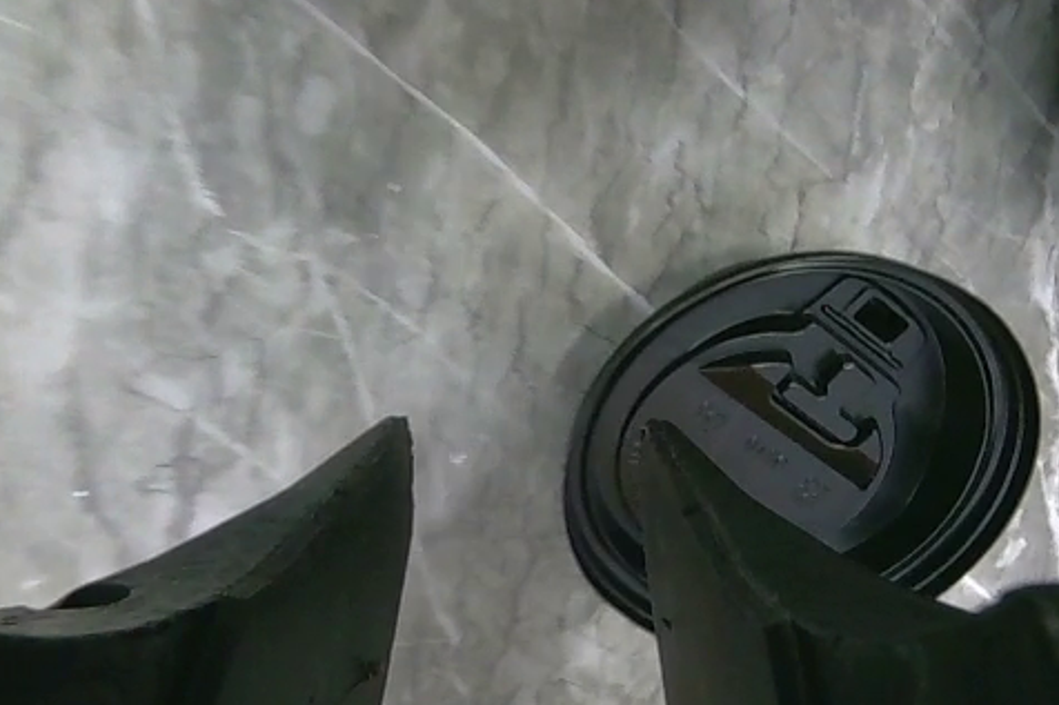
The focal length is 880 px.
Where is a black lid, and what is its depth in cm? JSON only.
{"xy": [853, 385], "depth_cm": 17.8}
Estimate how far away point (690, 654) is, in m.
0.095
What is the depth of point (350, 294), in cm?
16.3
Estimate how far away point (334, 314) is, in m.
0.164
